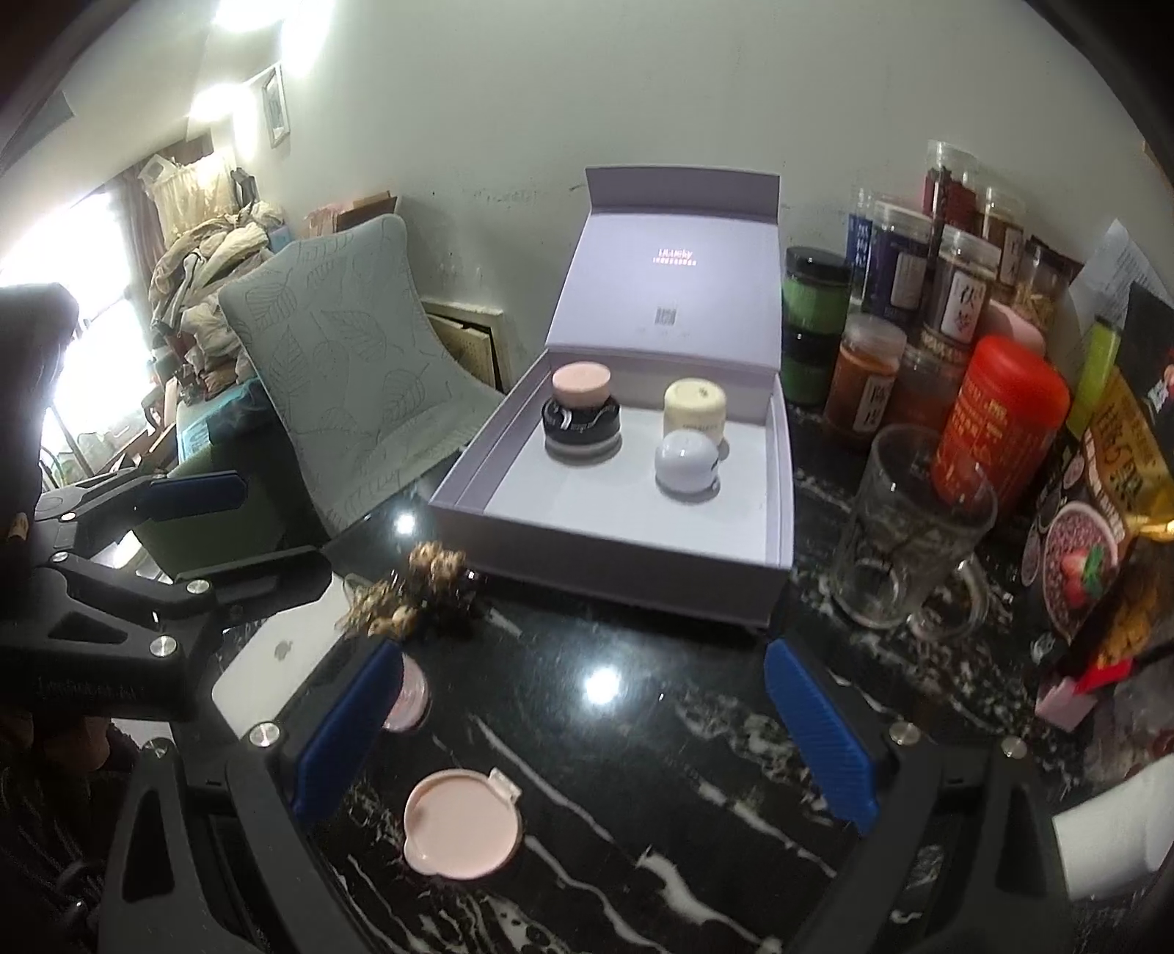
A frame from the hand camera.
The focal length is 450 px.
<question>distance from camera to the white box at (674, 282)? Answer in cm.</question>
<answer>41.0</answer>
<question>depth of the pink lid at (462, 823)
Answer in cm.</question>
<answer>17.7</answer>
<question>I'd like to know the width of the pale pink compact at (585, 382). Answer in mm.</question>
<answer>48</answer>
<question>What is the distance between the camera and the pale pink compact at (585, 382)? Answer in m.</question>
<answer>0.372</answer>
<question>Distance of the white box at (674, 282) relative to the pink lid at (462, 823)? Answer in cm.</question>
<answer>47.3</answer>
